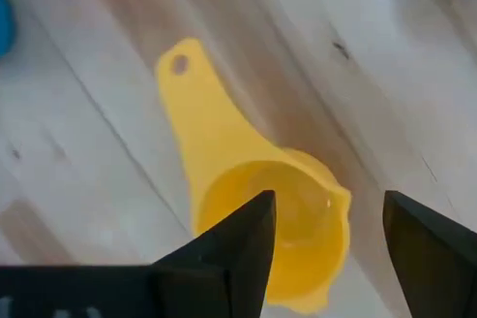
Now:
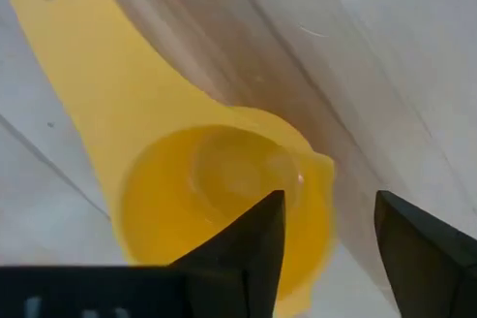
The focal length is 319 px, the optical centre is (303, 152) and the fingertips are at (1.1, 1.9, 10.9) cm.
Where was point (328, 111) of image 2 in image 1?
[354, 156]
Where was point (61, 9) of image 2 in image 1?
[186, 82]
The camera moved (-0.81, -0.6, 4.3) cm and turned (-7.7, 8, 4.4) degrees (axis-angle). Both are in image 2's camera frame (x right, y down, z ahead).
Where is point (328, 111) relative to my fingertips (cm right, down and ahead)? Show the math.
In image 1: (354, 156)
Lens distortion: small
With the camera's turn undone = (354, 156) rotated by (7.7, -8, -4.4) degrees = (308, 111)
Disparity in x = 308 - 328 = -20 px
Pixels from centre = 308 - 303 = 5 px
Depth = (focal length × move right - pixels from centre × move ahead) / disparity = (319 × (-0.81) - 5 × 4.3) / (-20) = (-258.39 - 21.5) / (-20) = -279.89 / (-20) = 14.0 cm
Right of the camera = (x - centre x) × depth / focal length = (328 - 303) × 14.0 / 319 = 1.1 cm
Down from the camera = (y - centre y) × depth / focal length = (111 - 152) × 14.0 / 319 = -1.8 cm
From the fingertips = (right, down, depth) - fingertips = (1.1, -1.8, 14.0) - (1.1, 1.9, 10.9) = (0.0, -3.7, 3.1) cm
Between the fingers? no
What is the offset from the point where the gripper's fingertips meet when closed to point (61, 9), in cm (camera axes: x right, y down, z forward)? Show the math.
In image 1: (186, 82)
Lens distortion: small
With the camera's turn undone = (186, 82) rotated by (7.7, -8, -4.4) degrees = (119, 41)
Disparity in x = 119 - 61 = 58 px
Pixels from centre = 119 - 303 = -184 px
Depth = (focal length × move right - pixels from centre × move ahead) / disparity = (319 × (-0.81) - (-184) × 4.3) / 58 = (-258.39 - (-791.2)) / 58 = 532.81 / 58 = 9.2 cm
Right of the camera ≈ -7.1 cm
Down from the camera ≈ -4.2 cm
From the fingertips = (right, down, depth) - fingertips = (-7.1, -4.2, 9.2) - (1.1, 1.9, 10.9) = (-8.2, -6.1, -1.7) cm
Between the fingers? no
